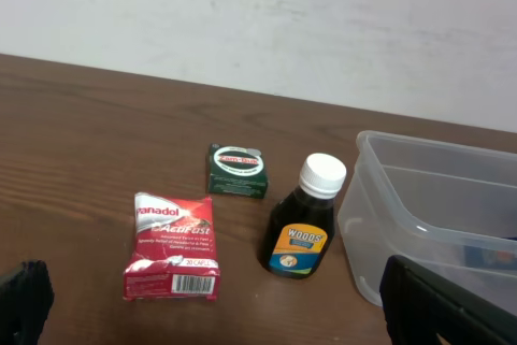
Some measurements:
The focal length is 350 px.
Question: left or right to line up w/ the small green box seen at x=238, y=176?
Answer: right

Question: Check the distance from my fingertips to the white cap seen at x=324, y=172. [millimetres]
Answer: approx. 166 millimetres

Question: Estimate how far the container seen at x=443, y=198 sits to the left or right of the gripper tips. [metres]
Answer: 0.243 metres right

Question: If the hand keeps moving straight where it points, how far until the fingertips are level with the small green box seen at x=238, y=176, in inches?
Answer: approx. 9.8 inches

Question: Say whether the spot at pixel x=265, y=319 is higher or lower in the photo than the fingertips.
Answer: lower

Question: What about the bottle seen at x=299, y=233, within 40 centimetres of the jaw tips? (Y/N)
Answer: Y

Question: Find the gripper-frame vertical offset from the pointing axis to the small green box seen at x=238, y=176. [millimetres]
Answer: 113 millimetres down

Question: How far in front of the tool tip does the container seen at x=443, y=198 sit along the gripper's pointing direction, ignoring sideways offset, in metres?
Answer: approx. 0.230 metres

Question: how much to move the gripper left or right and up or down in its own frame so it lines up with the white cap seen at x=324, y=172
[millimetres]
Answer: 80 millimetres right, then 46 millimetres down

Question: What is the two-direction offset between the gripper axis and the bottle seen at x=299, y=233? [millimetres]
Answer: 70 millimetres right, then 101 millimetres down

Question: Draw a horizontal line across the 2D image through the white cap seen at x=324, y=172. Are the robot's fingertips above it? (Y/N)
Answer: N

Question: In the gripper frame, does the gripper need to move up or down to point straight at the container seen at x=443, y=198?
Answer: down

